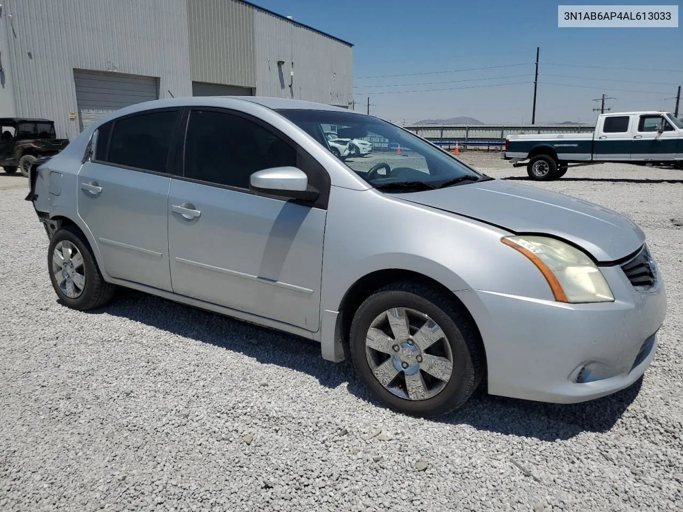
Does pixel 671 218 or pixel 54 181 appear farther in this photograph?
pixel 671 218

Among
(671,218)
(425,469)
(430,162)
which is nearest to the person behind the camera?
(425,469)

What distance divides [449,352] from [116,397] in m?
1.91

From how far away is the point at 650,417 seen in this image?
2842mm

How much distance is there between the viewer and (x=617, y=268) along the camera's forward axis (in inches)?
101

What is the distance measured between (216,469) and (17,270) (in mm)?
4540

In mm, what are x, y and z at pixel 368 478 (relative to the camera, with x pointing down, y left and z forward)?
(992, -123, 2369)

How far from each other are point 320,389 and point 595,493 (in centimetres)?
153

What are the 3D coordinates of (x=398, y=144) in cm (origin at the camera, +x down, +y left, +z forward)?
(-79, -41, 375)

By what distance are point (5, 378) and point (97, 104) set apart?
23.4 metres

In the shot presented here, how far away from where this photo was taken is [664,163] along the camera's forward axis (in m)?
16.4

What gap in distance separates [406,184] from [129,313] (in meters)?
2.66

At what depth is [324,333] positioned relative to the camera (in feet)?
9.93

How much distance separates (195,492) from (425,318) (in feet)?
4.34

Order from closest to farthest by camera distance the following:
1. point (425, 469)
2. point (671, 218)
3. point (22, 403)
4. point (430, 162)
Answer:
point (425, 469)
point (22, 403)
point (430, 162)
point (671, 218)

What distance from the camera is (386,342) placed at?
9.21 feet

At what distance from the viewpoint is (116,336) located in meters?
3.92

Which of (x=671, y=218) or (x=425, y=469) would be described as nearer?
(x=425, y=469)

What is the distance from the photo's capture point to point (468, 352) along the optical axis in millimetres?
2574

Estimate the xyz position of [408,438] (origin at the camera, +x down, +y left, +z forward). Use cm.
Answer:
(92, -34, 266)

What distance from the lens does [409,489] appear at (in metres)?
2.29

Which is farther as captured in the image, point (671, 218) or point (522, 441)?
point (671, 218)

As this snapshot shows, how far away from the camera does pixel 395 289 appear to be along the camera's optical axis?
275cm
